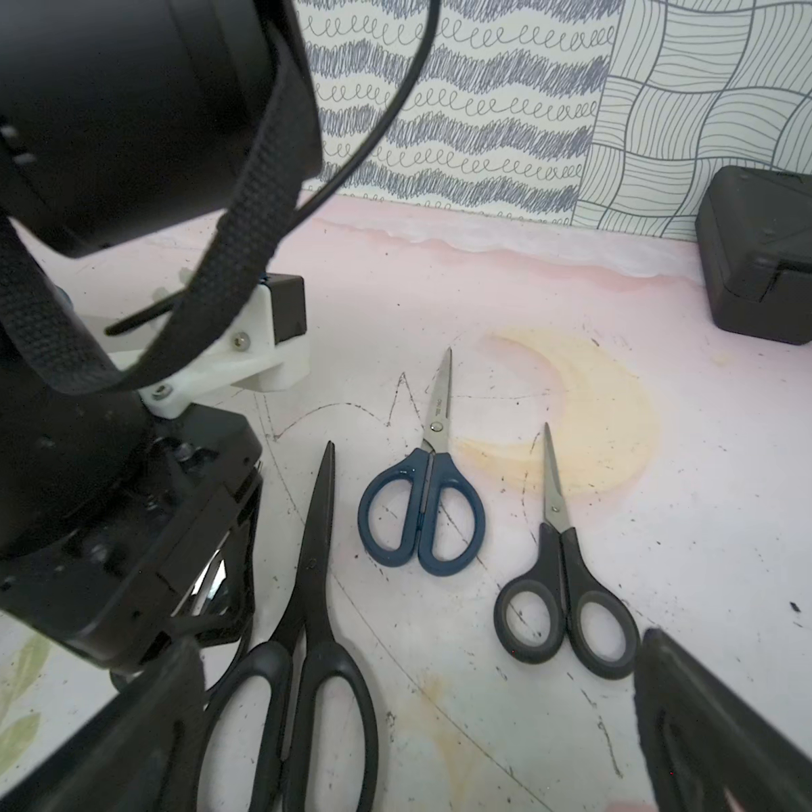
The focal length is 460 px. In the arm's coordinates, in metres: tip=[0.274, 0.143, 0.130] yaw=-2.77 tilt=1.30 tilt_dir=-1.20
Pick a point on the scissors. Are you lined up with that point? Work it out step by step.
Scissors: at (427, 466)
Going straight down, the gripper lands at: (413, 785)
Offset right in the image ≈ 0.007 m
Offset up in the image ≈ 0.136 m
Image right, in the arm's axes = (cos(yaw), sin(yaw)) = (cos(-2.77), sin(-2.77)) = (-0.932, -0.363)
Image up, in the arm's axes = (-sin(yaw), cos(yaw)) = (0.363, -0.932)
Move = offset right × image right + offset up × image up = 0.007 × (-0.932, -0.363) + 0.136 × (0.363, -0.932) = (0.043, -0.129) m
Goal = tip + move = (0.274, 0.143) + (0.043, -0.129) = (0.317, 0.014) m
Length of the move = √(0.043² + (-0.129)²) = 0.136 m
Lined up (within 0.02 m)? 0.136 ≥ 0.02, so no
